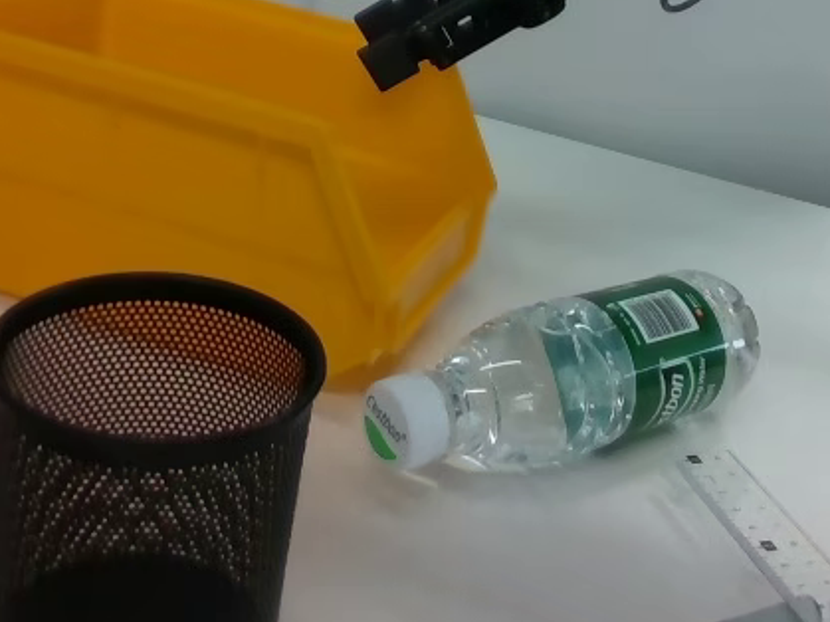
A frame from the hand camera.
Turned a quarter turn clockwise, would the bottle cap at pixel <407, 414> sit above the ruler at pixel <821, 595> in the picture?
yes
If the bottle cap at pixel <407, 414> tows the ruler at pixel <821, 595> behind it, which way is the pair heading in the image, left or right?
left
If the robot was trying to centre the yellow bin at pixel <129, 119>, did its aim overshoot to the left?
no
